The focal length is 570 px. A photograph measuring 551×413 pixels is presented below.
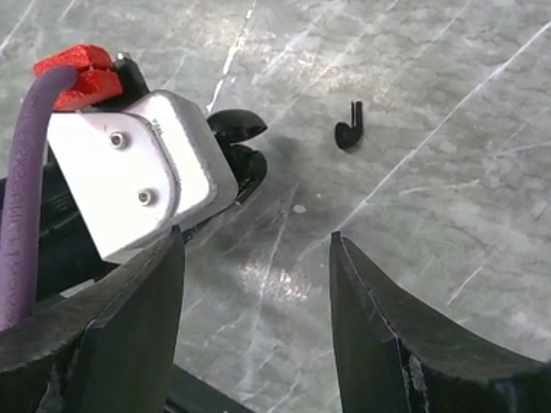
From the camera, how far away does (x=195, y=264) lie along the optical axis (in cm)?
38.7

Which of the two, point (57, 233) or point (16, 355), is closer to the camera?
point (16, 355)

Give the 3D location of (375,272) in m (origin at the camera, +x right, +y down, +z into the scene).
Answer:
(0.020, 0.013, 0.118)

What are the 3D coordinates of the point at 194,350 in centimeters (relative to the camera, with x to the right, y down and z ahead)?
(-5.5, 9.7, 38.9)

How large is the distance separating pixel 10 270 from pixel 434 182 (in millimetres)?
268

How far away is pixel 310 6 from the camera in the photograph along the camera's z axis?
36.0 centimetres

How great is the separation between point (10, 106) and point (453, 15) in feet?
1.076

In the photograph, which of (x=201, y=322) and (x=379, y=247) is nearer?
(x=379, y=247)

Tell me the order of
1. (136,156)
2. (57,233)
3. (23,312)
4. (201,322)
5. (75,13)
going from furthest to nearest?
(75,13), (201,322), (57,233), (136,156), (23,312)

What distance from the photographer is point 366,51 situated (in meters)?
0.350

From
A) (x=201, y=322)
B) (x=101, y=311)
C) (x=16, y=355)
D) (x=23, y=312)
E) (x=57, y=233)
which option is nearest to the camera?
(x=16, y=355)

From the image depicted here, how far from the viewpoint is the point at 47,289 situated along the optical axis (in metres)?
0.238

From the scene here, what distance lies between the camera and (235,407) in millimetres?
384

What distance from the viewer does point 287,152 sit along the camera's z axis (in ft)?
1.202

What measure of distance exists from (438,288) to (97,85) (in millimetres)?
246

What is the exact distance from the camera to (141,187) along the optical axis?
6.84 inches

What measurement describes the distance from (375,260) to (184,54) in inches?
7.45

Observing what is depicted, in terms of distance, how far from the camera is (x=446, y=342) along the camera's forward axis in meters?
0.081

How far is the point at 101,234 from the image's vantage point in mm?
177

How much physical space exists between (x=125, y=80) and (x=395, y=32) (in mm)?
217

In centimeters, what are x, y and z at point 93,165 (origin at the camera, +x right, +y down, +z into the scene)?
(-5.7, -1.3, 17.6)

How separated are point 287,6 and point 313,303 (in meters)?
0.193

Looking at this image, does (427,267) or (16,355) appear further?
(427,267)
